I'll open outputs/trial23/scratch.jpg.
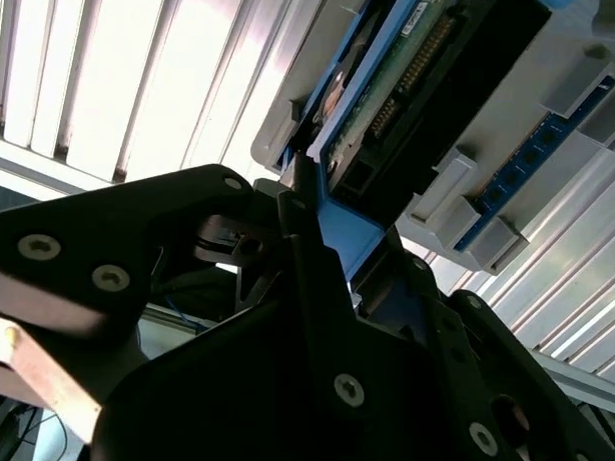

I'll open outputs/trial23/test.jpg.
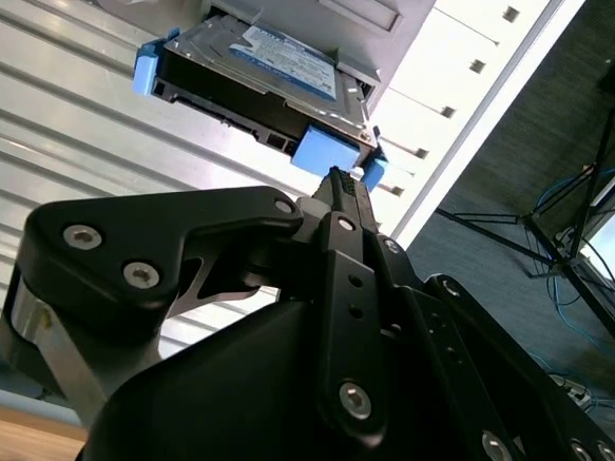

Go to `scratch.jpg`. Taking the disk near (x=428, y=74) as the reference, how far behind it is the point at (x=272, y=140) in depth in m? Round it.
0.16 metres
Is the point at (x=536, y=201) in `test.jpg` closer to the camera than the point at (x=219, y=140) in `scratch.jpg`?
No
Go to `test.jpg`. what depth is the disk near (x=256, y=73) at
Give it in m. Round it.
0.19 metres
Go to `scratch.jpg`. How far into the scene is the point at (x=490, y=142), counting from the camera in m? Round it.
0.26 metres
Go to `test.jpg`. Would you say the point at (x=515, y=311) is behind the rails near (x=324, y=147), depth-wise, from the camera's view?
Yes
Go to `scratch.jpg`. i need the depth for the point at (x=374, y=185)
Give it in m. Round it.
0.11 metres
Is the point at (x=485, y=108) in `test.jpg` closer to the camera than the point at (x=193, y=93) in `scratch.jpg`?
No
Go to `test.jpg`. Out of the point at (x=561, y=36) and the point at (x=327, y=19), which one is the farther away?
The point at (x=561, y=36)
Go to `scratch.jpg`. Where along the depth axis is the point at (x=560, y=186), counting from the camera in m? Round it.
0.28 metres
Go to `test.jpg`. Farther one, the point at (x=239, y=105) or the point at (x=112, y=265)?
The point at (x=239, y=105)
